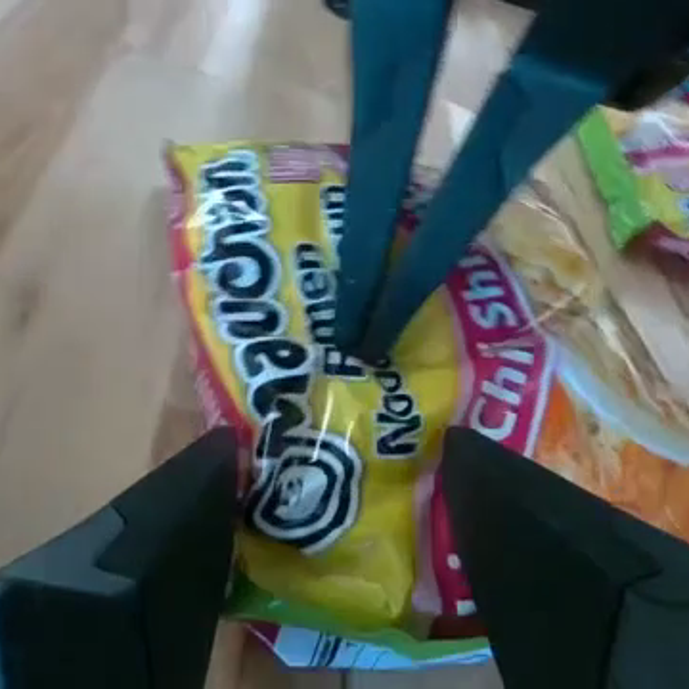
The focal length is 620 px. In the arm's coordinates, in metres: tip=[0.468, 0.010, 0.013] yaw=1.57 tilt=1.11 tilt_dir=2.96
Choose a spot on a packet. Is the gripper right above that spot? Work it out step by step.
Packet: at (309, 477)
Spot straight below the gripper: (350, 457)
Error right in the picture ~ -0.009 m
Error up in the picture ~ -0.008 m
Picture right, in the arm's axes = (cos(yaw), sin(yaw)) = (cos(1.57), sin(1.57)) = (0.001, 1.000)
Picture up, in the arm's axes = (-sin(yaw), cos(yaw)) = (-1.000, 0.001)
Move = error right * picture right + error up * picture up = -0.009 * (0.001, 1.000) + (-0.008) * (-1.000, 0.001) = (0.008, -0.009) m
Goal = tip + move = (0.468, 0.010) + (0.008, -0.009) = (0.476, 0.001) m
Distance to move = sqrt(0.008**2 + (-0.009)**2) = 0.012 m
Lined up (within 0.02 m)? 0.012 < 0.02, so yes
